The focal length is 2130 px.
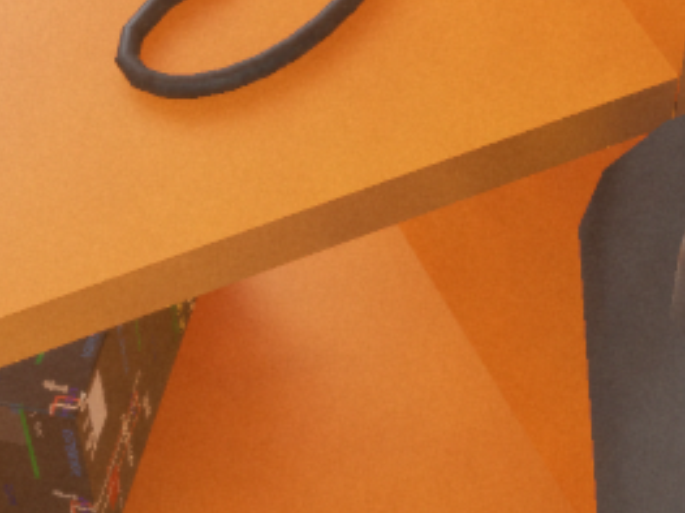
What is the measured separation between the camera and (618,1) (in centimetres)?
50.2

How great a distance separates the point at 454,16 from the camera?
49.9cm

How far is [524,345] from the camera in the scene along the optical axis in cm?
65.3

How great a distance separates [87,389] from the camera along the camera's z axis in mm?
603

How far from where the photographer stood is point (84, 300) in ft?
1.488

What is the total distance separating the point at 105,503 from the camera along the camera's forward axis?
643 mm

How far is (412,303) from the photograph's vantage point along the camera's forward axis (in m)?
0.717

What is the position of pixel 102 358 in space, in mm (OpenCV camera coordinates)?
(-69, 29, 614)

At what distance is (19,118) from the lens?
1.579 feet

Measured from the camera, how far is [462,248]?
0.679 metres
